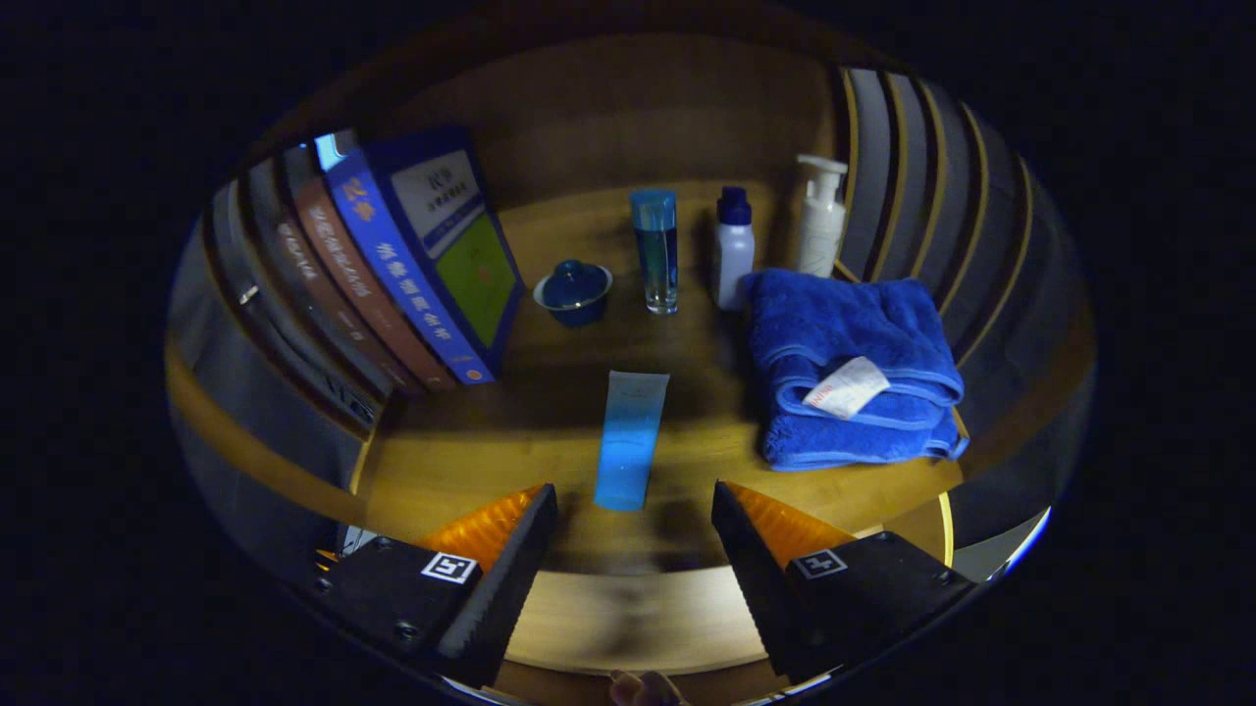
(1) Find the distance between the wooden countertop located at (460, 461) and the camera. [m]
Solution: It's roughly 0.222m from the lens.
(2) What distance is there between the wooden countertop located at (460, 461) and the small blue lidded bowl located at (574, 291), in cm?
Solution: That's roughly 19.4cm.
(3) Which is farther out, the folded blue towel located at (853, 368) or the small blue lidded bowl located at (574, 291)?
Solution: The small blue lidded bowl is farther.
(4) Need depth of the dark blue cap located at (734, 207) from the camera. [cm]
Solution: Around 22.0cm.
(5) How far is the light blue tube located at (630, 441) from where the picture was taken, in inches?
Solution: Close to 8.7in.
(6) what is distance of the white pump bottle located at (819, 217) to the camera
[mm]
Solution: Its depth is about 220mm.
